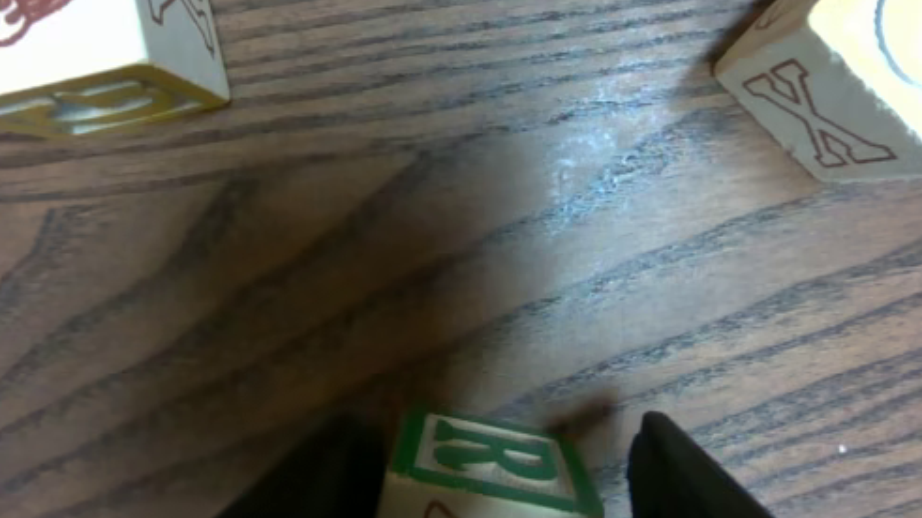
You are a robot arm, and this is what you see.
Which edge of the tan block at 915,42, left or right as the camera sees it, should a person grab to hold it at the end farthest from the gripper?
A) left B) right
B) right

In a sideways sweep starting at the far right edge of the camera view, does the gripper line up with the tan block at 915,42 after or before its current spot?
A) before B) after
A) before

